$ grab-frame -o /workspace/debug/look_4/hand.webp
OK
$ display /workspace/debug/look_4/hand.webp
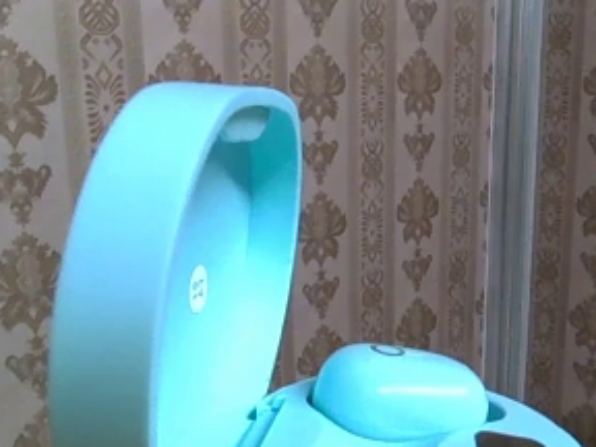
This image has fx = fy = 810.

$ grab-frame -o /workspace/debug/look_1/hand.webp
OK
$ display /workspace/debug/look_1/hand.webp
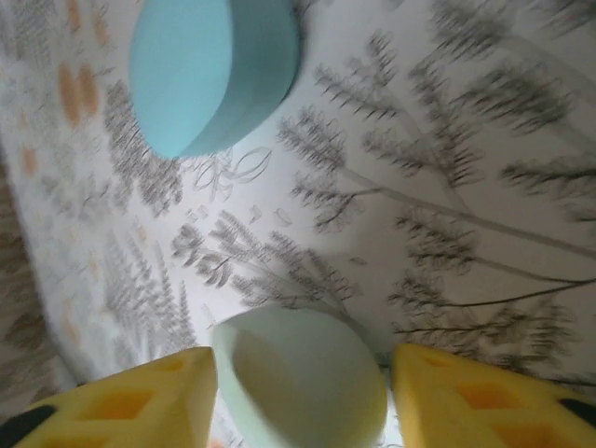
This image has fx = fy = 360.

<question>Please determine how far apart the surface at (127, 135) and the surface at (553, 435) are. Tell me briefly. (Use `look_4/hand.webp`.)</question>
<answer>Best guess: 2.3 inches.</answer>
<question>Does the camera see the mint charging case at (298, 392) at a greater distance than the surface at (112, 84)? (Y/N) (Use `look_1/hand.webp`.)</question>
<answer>N</answer>
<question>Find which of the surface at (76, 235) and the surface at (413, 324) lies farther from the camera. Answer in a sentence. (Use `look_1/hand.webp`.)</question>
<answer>The surface at (76, 235) is more distant.</answer>
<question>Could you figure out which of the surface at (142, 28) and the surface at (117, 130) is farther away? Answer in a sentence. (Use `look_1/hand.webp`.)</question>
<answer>I think the surface at (117, 130).</answer>
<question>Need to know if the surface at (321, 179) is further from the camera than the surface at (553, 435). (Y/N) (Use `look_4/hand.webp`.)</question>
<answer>Y</answer>
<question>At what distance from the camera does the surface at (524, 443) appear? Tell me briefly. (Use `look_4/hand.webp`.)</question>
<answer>Close to 3.4 inches.</answer>
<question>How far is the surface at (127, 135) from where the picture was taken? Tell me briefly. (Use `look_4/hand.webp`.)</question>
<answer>2.6 inches, roughly.</answer>
